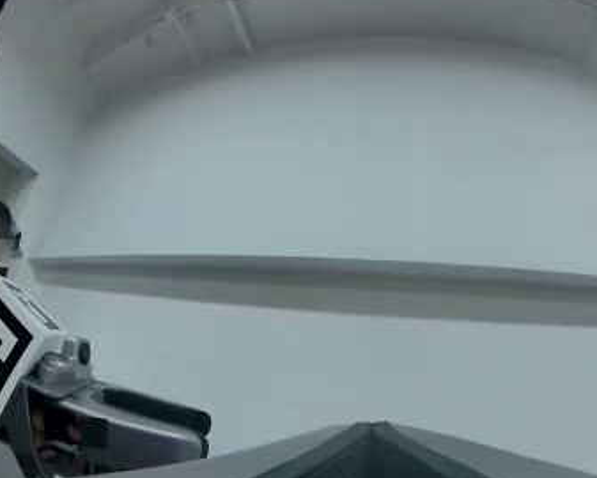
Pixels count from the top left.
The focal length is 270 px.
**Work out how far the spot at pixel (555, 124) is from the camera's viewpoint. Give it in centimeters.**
86.3 centimeters

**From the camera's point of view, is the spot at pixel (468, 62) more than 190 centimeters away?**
no

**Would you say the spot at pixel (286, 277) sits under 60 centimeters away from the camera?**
no

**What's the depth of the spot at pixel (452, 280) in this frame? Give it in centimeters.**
85.0 centimeters

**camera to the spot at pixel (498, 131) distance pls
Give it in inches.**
36.5 inches

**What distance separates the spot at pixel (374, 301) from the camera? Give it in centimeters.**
91.7 centimeters

